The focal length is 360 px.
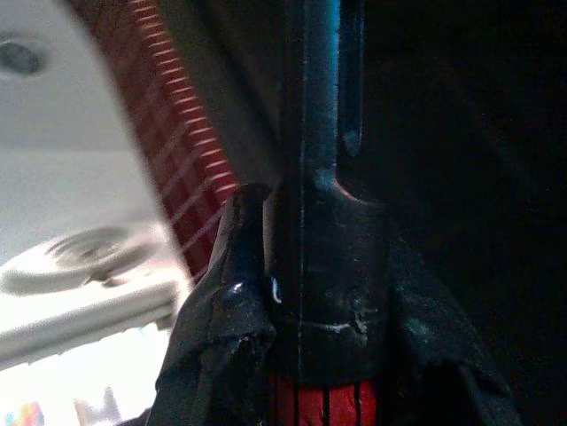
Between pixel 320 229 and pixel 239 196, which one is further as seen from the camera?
pixel 239 196

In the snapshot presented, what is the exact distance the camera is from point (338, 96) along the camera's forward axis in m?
0.060

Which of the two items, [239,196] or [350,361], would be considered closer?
[350,361]

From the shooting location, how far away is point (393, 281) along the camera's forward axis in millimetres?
64

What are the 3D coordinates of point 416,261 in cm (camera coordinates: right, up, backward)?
(2.5, -0.9, -6.9)

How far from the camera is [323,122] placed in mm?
59

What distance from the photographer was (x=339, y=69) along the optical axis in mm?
60

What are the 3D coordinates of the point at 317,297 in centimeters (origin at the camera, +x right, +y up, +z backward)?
(0.5, -1.3, -5.7)

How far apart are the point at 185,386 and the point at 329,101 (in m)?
0.050

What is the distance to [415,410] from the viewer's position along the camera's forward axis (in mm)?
56

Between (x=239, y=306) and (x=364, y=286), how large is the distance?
0.80 inches

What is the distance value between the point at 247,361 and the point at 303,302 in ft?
0.040

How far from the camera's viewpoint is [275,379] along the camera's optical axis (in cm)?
6.0

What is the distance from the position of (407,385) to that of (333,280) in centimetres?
2.0

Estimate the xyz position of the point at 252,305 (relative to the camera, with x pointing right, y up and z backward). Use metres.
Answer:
(-0.006, -0.015, -0.059)

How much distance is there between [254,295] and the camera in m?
0.061

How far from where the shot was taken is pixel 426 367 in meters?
0.054

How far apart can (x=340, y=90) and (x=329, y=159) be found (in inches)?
0.49

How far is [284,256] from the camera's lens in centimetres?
5.9

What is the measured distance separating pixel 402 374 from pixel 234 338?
2.7 cm

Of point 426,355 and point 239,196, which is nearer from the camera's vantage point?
point 426,355
